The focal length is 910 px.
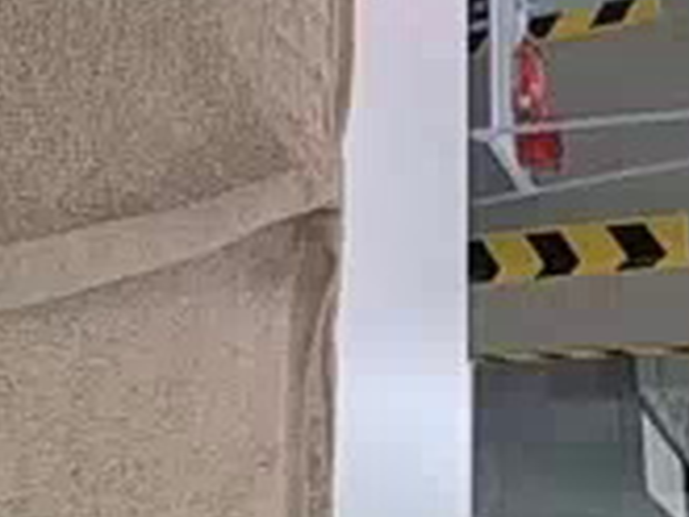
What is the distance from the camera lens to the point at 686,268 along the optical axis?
7.147 ft

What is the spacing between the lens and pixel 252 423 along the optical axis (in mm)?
323

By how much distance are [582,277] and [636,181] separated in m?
0.281

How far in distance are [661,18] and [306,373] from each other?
2184 millimetres

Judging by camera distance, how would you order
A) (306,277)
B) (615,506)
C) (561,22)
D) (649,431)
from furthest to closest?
1. (649,431)
2. (615,506)
3. (561,22)
4. (306,277)

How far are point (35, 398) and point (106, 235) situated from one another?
0.160 ft

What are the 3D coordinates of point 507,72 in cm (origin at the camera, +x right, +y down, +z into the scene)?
(36.7, -42.7, 209.9)

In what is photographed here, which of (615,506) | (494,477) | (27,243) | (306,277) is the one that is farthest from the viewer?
(615,506)

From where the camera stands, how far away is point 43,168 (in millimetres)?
245

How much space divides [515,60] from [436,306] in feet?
5.670

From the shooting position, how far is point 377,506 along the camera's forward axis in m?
0.420

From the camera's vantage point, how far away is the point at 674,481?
7429mm

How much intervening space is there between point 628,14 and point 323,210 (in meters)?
2.178

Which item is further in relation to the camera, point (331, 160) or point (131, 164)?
point (331, 160)

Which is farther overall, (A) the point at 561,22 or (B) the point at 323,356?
(A) the point at 561,22

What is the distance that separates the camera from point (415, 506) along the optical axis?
17.86 inches

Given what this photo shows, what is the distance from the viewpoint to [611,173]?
6.853 feet

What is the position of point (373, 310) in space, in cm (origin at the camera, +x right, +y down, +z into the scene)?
(1.3, 2.4, 43.9)

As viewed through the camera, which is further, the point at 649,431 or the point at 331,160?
the point at 649,431

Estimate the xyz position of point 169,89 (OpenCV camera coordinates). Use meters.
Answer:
(-0.058, -0.056, 0.291)

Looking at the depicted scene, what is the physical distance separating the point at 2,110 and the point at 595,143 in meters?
2.114

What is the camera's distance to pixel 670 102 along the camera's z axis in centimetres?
219.4

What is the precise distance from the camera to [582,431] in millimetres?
4726
